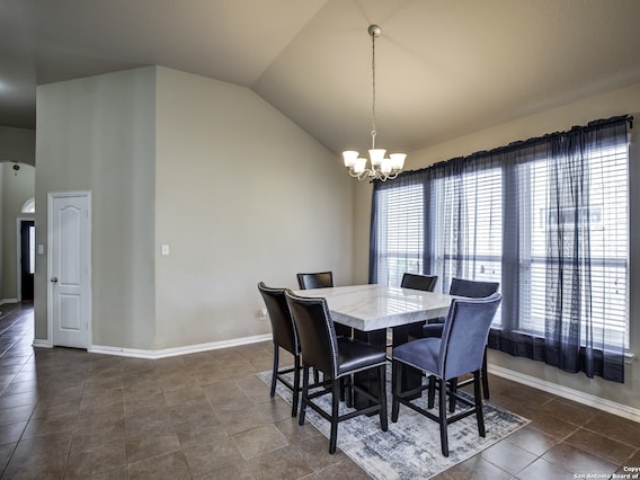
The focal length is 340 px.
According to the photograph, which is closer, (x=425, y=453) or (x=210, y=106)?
(x=425, y=453)

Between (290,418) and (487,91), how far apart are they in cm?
339

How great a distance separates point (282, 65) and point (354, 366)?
3.42 meters

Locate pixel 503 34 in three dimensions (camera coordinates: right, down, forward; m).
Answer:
(1.42, -1.60, 2.66)

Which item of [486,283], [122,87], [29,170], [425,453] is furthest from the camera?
[29,170]

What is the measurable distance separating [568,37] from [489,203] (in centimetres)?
155

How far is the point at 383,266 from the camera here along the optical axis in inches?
199

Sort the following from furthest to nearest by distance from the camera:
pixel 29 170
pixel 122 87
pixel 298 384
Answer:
pixel 29 170, pixel 122 87, pixel 298 384

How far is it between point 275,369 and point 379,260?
264 cm

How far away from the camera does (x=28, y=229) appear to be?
303 inches

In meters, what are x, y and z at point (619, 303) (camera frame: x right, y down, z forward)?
(2.38, 0.51, 2.75)

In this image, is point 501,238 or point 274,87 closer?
point 501,238

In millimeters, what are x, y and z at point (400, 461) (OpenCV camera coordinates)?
(502, 1386, 2122)

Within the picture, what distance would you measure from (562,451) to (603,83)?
9.15 ft

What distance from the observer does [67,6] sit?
2.89m

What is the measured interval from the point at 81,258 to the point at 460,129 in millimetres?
4795

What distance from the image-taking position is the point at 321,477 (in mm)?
1973

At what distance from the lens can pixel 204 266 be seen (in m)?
4.24

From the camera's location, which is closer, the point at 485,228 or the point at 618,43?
the point at 618,43

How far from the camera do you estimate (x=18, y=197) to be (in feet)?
24.5

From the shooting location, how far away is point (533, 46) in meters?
2.67

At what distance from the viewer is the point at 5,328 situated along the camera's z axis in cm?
517

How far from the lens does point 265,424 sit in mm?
2543
